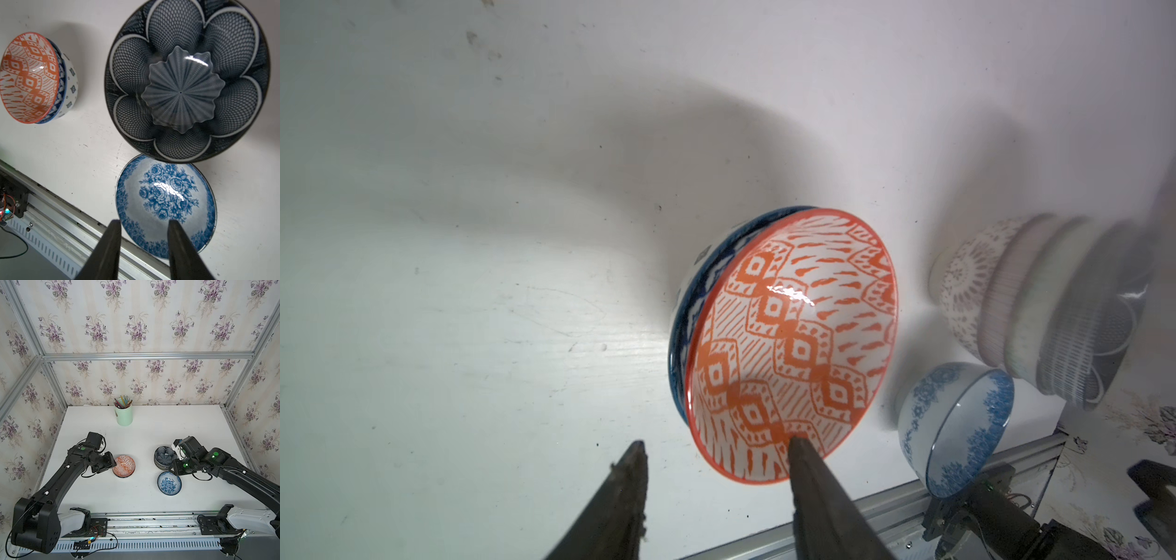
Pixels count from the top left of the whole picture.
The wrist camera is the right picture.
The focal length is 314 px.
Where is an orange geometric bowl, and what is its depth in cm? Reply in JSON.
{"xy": [793, 340], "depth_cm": 19.2}
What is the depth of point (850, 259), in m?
0.158
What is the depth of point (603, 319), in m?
0.168
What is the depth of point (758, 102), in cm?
17.1
